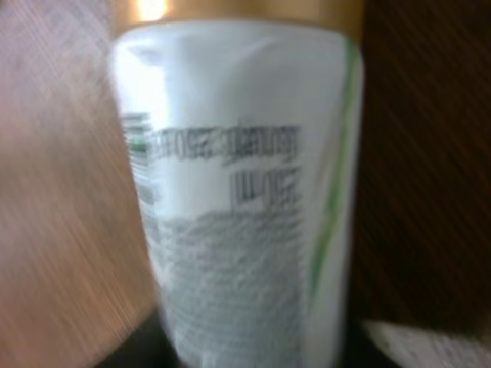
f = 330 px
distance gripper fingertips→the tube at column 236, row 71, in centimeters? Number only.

6.7

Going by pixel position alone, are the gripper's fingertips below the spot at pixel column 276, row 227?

yes

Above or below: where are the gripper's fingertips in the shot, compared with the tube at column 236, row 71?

below

